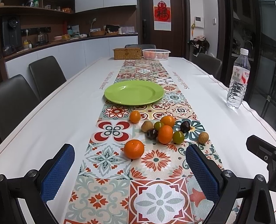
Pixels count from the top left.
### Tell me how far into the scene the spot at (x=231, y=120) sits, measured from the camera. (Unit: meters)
approximately 0.360 meters

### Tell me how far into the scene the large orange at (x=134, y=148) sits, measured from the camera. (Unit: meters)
approximately 0.244 meters

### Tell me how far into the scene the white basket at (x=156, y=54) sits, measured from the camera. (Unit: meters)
approximately 1.075 meters

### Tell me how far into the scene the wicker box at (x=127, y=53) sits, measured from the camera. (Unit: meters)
approximately 1.132 meters

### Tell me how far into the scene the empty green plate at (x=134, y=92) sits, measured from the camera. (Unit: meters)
approximately 0.513 meters

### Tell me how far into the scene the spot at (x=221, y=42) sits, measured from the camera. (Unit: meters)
approximately 1.549 meters

